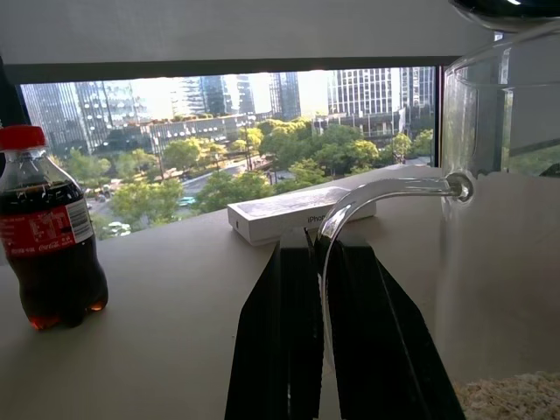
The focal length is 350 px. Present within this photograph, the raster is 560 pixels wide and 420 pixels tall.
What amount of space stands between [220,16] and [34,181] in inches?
17.86

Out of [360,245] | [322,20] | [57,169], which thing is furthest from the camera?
[322,20]

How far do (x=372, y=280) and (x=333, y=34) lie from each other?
69.4 centimetres

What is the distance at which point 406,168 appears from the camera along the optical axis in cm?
66.5

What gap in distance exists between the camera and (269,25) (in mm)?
602

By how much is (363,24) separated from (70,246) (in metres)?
0.678

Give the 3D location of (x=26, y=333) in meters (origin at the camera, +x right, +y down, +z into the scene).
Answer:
(-0.207, 0.101, 0.259)

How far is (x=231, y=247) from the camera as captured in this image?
40.2cm

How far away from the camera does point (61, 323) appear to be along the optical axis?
0.831 ft

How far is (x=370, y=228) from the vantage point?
41.8cm

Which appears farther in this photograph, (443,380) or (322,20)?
(322,20)

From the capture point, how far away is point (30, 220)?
0.726 ft

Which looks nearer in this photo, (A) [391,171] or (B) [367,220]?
(B) [367,220]

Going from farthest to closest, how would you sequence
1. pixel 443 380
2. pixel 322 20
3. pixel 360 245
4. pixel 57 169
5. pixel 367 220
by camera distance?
pixel 322 20, pixel 367 220, pixel 57 169, pixel 360 245, pixel 443 380

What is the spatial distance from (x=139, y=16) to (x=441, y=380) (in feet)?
2.033

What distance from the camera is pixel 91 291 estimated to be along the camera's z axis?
0.253 m

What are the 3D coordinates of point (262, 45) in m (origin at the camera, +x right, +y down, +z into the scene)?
(-0.048, -0.282, 0.601)

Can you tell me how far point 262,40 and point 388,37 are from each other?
0.983 ft

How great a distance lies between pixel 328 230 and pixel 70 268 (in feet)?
0.750

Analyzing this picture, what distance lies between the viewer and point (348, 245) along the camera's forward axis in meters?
0.079

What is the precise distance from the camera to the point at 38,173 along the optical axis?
0.232m

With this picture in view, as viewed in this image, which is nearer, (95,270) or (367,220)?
(95,270)

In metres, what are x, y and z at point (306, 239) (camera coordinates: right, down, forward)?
(0.004, 0.008, 0.085)
